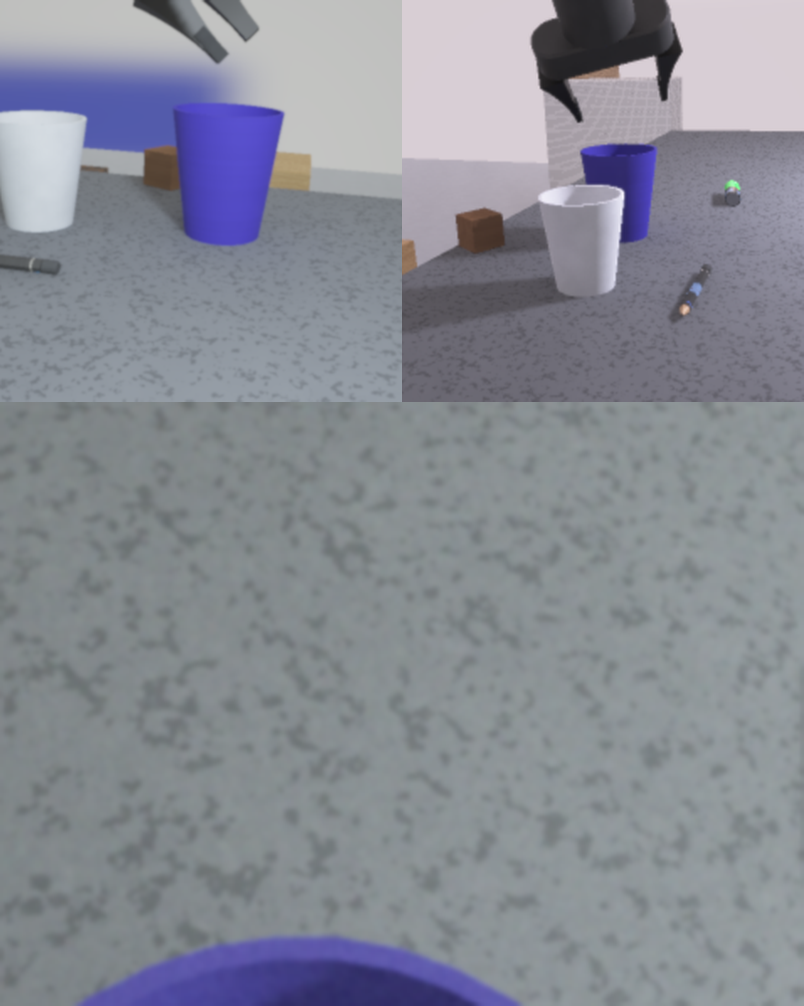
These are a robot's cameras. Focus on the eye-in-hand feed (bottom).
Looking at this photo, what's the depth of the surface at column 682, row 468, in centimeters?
The camera is 37.9 centimeters from the surface at column 682, row 468.

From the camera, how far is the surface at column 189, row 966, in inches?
Its depth is about 6.0 inches.

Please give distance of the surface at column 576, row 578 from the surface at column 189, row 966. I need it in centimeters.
21.6 centimeters or so.

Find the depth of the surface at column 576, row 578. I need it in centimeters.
Roughly 34.4 centimeters from the viewpoint.

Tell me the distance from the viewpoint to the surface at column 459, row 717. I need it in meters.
Somewhere near 0.310 meters.

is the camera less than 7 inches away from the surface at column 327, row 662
No

